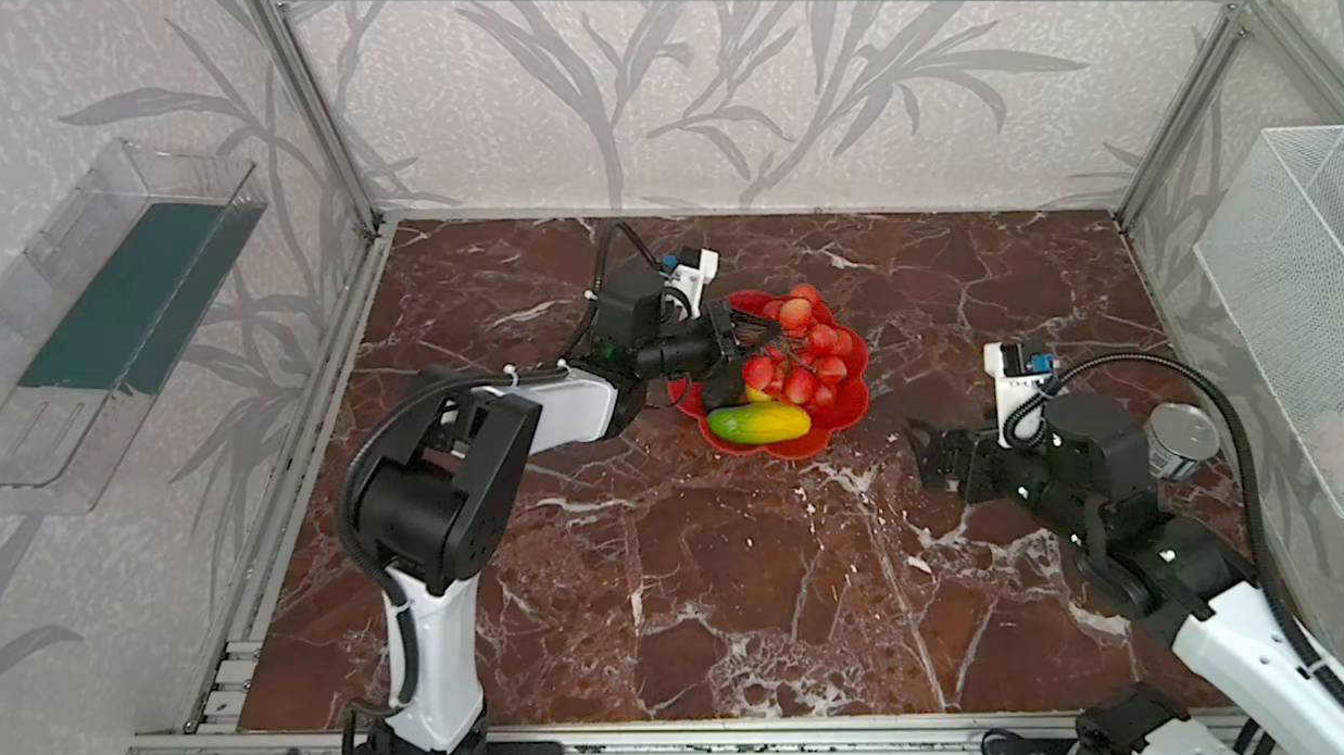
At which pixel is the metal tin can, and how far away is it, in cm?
(1178, 433), 94.0 cm
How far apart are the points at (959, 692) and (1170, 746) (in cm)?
22.2
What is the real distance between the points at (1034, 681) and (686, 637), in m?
0.360
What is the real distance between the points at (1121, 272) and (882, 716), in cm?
72.3
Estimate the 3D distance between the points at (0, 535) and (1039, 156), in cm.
127.8
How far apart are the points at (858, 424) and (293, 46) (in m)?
0.849
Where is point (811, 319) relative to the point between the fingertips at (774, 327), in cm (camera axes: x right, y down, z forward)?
4.3, -0.9, -0.1
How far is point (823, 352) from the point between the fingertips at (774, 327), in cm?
6.3
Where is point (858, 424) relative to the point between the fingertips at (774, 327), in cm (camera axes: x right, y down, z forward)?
10.4, 11.8, 3.5
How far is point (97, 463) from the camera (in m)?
0.607
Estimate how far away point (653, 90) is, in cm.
111.6
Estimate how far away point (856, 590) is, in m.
0.878
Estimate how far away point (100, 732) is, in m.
0.744
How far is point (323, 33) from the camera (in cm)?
102.7
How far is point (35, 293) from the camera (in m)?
0.669
